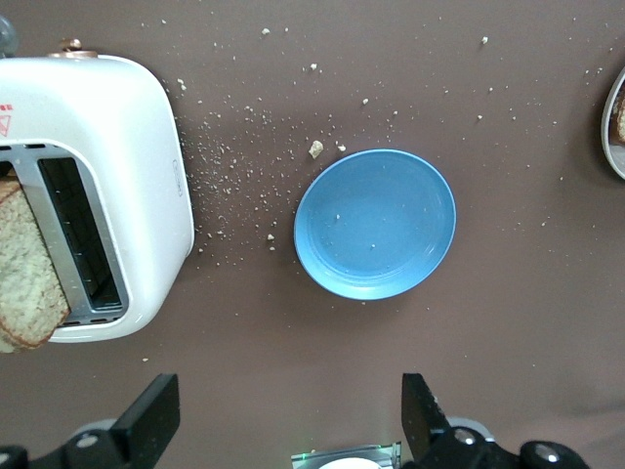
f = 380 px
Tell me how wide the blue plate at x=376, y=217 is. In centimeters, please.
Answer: 19.4 centimeters.
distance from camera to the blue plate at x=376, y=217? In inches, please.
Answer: 18.5 inches.
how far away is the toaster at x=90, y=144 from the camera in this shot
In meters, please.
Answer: 0.253 meters.
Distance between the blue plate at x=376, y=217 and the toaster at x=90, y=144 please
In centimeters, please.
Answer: 31.5 centimeters.
